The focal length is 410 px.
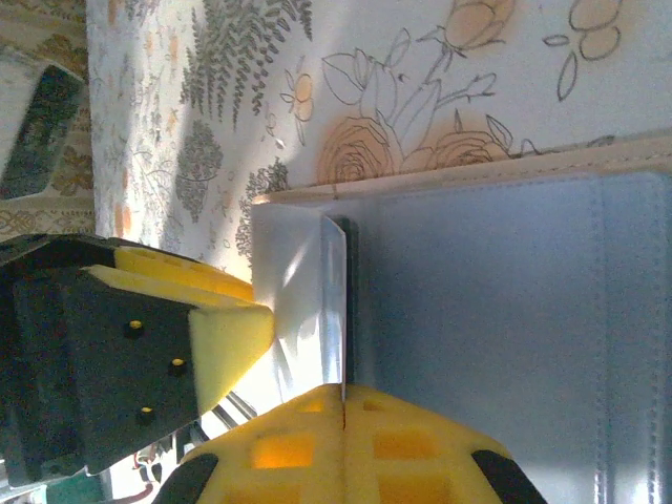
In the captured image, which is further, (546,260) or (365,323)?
(365,323)

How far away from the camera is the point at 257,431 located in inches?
2.80

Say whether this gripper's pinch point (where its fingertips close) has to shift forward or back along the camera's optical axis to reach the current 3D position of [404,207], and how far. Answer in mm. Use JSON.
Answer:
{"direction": "forward", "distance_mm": 18}

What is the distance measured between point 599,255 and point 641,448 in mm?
36

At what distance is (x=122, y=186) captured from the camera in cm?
39.4

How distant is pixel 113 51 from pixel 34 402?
15.00 inches

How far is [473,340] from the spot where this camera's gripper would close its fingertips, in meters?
0.03

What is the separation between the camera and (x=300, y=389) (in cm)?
15.1

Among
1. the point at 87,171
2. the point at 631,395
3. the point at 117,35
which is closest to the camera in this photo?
the point at 631,395

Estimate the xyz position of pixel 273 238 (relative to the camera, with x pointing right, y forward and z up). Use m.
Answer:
(-0.025, 0.158, 0.005)

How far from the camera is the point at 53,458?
122 millimetres

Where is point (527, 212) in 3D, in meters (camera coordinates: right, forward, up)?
(0.040, 0.086, 0.008)

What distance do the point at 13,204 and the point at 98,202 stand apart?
0.417 ft

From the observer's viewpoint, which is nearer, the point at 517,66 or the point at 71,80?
the point at 517,66

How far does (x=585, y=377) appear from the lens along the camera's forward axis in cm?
7.9

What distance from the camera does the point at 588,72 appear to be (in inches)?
3.08

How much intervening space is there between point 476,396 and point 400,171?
6.3 cm

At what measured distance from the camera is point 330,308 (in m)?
0.13

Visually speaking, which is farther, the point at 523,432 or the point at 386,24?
the point at 386,24

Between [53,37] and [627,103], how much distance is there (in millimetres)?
668

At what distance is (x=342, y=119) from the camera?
135 mm

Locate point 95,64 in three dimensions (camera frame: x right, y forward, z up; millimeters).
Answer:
(-278, 462, 213)

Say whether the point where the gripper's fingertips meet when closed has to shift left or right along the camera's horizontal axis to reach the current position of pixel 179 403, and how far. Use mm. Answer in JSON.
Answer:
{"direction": "left", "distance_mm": 51}

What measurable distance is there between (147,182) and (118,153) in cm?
10.5

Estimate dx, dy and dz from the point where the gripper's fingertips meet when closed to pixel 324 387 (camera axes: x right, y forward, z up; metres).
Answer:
(-0.004, -0.006, 0.007)

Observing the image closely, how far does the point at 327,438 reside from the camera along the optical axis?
0.225 feet

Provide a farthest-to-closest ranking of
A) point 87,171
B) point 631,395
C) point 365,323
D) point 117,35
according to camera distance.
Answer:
1. point 87,171
2. point 117,35
3. point 365,323
4. point 631,395
